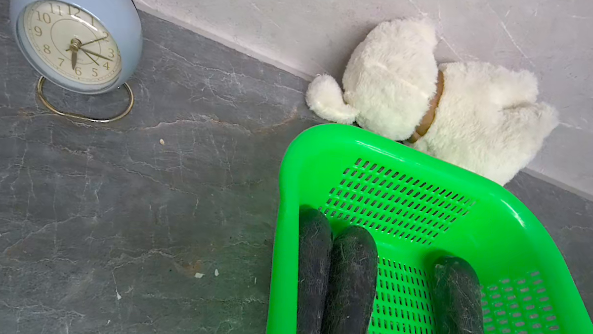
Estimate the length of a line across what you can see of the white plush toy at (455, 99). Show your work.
Real span ≈ 23.0 cm
Endpoints: (349, 59), (548, 134)
Span in the image = sqrt((548 - 349)^2 + (134 - 59)^2) = 213 px
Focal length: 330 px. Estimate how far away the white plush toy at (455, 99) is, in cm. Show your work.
Depth = focal length * real span / span in the image = 330 * 23.0 / 213 = 35.6 cm
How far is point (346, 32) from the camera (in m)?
0.42
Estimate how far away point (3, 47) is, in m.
0.29
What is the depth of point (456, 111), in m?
0.38
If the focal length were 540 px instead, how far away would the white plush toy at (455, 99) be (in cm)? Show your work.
Depth = focal length * real span / span in the image = 540 * 23.0 / 213 = 58.3 cm
